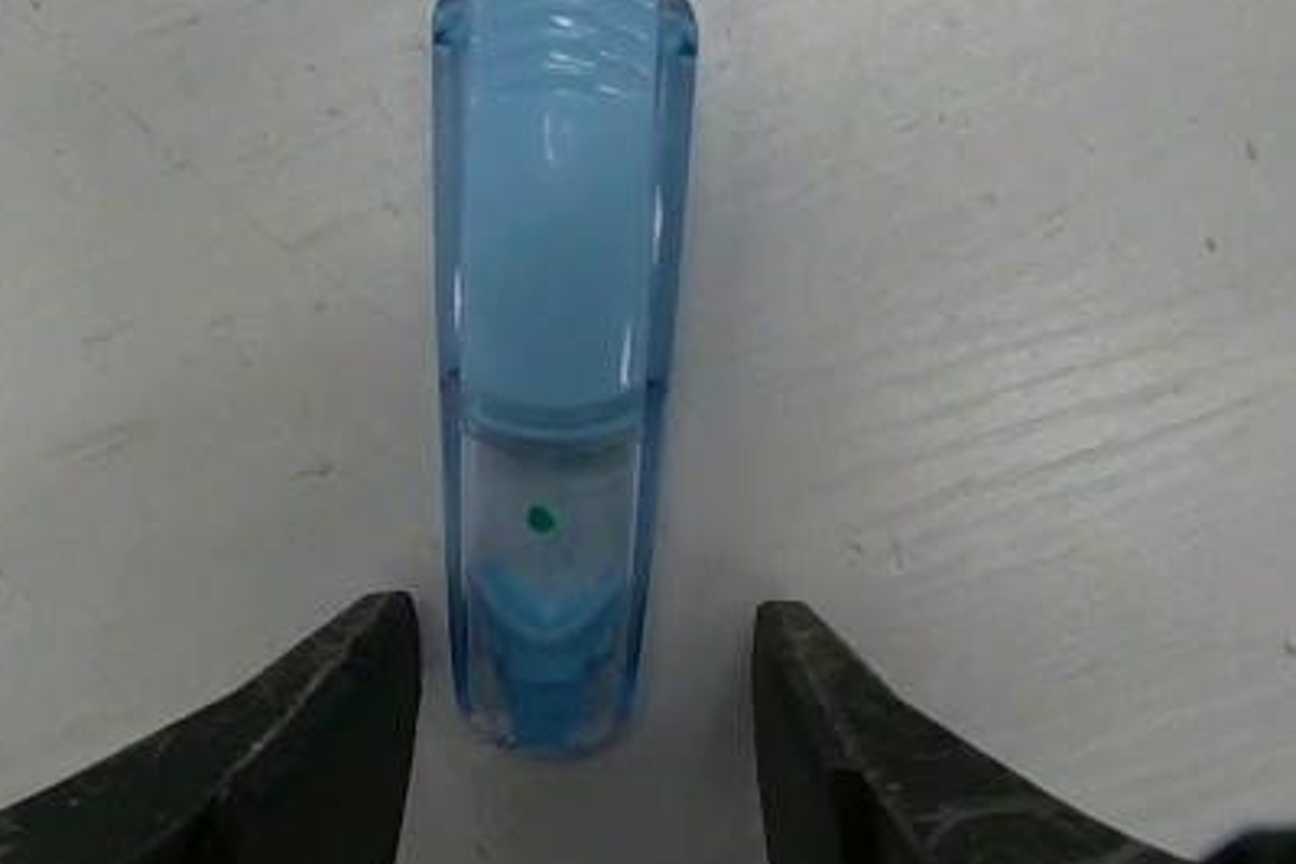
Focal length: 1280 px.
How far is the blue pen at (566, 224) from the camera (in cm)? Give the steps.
Actual size ≈ 2.6 cm
Endpoints: (436, 224), (680, 224)
Size in pixels = 680 - 436 = 244 px
Depth = focal length × actual size / size in pixels = 1280 × 2.6 / 244 = 13.6 cm
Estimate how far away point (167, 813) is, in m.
0.08
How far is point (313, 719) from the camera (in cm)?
10.5
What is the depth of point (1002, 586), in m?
0.15
